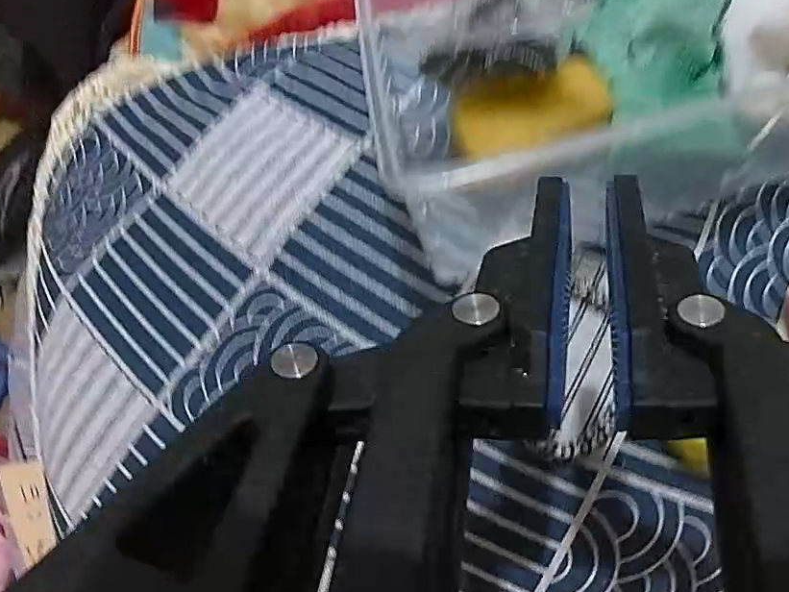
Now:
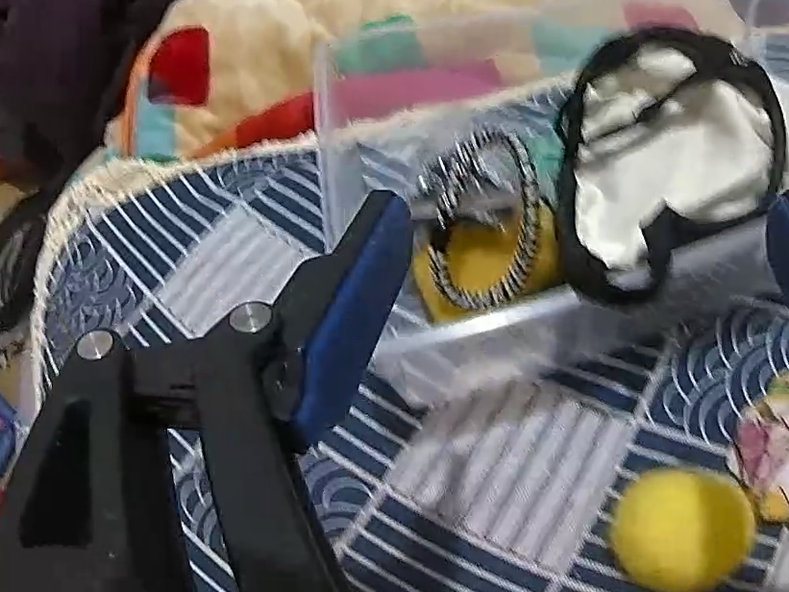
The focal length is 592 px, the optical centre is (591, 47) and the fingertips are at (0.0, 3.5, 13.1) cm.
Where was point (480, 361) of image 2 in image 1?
[508, 221]
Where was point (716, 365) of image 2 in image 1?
[757, 237]
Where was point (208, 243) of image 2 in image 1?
[221, 129]
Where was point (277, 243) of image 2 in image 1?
[295, 126]
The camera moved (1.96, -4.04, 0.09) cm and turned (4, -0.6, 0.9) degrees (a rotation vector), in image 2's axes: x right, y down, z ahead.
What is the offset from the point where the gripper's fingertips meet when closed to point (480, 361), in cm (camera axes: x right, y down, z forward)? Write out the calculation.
In image 1: (508, 221)
Lens distortion: too large to triangulate
Depth ≈ 18.3 cm
Right of the camera ≈ -3.9 cm
Down from the camera ≈ 11.0 cm
From the fingertips = (right, down, depth) − fingertips = (-3.9, 11.0, 18.3) − (0.0, 3.5, 13.1) = (-3.9, 7.5, 5.2) cm
Between the fingers? no
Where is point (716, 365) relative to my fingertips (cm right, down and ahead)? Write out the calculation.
In image 1: (757, 237)
Lens distortion: too large to triangulate
Depth ≈ 22.1 cm
Right of the camera ≈ 5.3 cm
Down from the camera ≈ 13.5 cm
From the fingertips = (right, down, depth) − fingertips = (5.3, 13.5, 22.1) − (0.0, 3.5, 13.1) = (5.3, 10.0, 9.0) cm
Between the fingers? no
